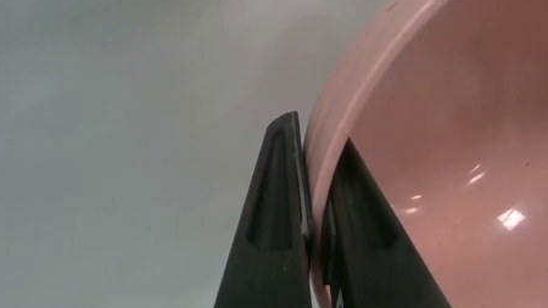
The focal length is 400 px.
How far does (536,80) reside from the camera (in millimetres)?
151

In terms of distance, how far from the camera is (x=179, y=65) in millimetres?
159

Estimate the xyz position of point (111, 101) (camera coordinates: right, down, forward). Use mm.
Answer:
(-63, -20, 152)

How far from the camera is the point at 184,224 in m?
0.221

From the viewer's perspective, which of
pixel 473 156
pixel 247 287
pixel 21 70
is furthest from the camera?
pixel 473 156

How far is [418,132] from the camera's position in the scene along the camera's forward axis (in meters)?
0.158

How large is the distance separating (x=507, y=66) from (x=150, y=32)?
13.5 cm

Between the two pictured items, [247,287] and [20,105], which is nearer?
[247,287]

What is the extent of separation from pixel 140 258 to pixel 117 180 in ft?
0.200

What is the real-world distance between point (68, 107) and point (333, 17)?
0.124 metres

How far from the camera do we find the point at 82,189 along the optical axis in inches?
6.64

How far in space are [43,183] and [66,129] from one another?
0.085ft

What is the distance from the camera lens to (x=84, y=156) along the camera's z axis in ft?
0.524

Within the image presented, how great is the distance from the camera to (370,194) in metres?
0.090

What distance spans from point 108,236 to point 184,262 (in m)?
0.061

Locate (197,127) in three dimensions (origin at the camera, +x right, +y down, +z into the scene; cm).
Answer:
(-3.6, -1.2, 18.4)

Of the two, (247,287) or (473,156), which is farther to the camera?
(473,156)

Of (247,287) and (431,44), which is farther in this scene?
(431,44)

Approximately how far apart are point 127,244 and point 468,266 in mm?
161

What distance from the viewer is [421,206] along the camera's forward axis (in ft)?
0.547

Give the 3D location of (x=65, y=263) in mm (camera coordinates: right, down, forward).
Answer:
(-100, 52, 188)

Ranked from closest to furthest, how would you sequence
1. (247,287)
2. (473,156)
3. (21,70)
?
(247,287)
(21,70)
(473,156)

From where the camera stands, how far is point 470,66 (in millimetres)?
149
